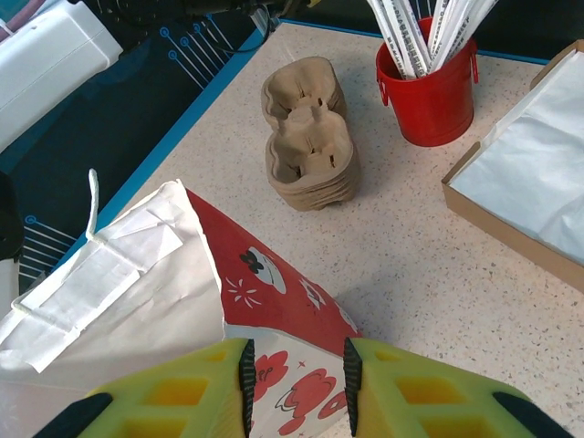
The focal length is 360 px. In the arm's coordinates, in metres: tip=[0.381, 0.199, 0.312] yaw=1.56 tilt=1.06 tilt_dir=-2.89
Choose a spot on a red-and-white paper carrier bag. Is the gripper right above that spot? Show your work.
Red-and-white paper carrier bag: pixel (195, 282)
Spot straight below the gripper: (438, 412)
Offset right in the picture ~ -0.158 m
Offset up in the picture ~ 0.095 m
Picture right, in the arm's axes = (cos(yaw), sin(yaw)) = (cos(1.56), sin(1.56)) = (0.011, 1.000)
Picture up, in the arm's axes = (-sin(yaw), cos(yaw)) = (-1.000, 0.011)
Move = offset right * picture right + offset up * picture up = -0.158 * (0.011, 1.000) + 0.095 * (-1.000, 0.011) = (-0.097, -0.157) m
Goal = tip + move = (0.381, 0.199) + (-0.097, -0.157) = (0.284, 0.042) m
Distance to move = sqrt((-0.097)**2 + (-0.157)**2) = 0.185 m
Lined up (within 0.02 m)? 0.185 >= 0.02, so no
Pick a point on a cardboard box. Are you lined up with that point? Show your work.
Cardboard box: pixel (544, 255)
Spot straight below the gripper: (438, 412)
Offset right in the picture ~ 0.118 m
Offset up in the picture ~ 0.116 m
Picture right, in the arm's axes = (cos(yaw), sin(yaw)) = (cos(1.56), sin(1.56)) = (0.011, 1.000)
Picture up, in the arm's axes = (-sin(yaw), cos(yaw)) = (-1.000, 0.011)
Move = offset right * picture right + offset up * picture up = 0.118 * (0.011, 1.000) + 0.116 * (-1.000, 0.011) = (-0.115, 0.119) m
Goal = tip + move = (0.381, 0.199) + (-0.115, 0.119) = (0.266, 0.318) m
Distance to move = sqrt((-0.115)**2 + 0.119**2) = 0.165 m
Lined up (within 0.02 m)? 0.165 >= 0.02, so no
